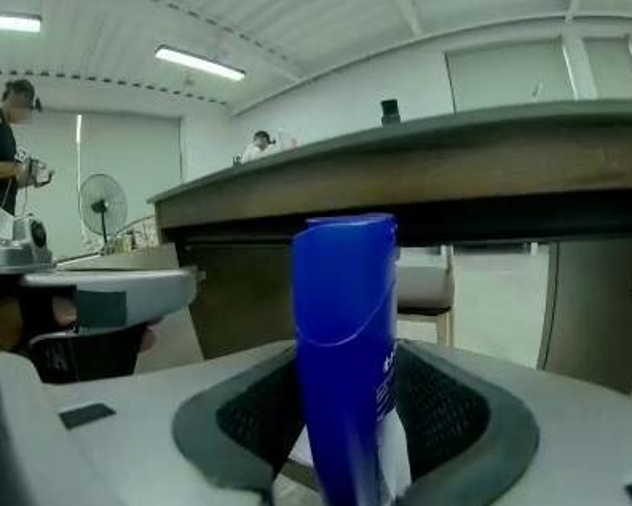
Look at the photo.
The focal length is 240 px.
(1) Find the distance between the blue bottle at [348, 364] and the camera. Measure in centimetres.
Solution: It's about 8.3cm away.
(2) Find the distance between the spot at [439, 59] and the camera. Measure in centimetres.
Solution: It's about 214.8cm away.
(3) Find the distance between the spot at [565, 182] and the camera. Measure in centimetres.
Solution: It's about 11.2cm away.
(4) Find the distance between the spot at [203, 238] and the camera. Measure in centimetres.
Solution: It's about 41.2cm away.
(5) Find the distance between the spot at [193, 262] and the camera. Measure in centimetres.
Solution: It's about 49.8cm away.
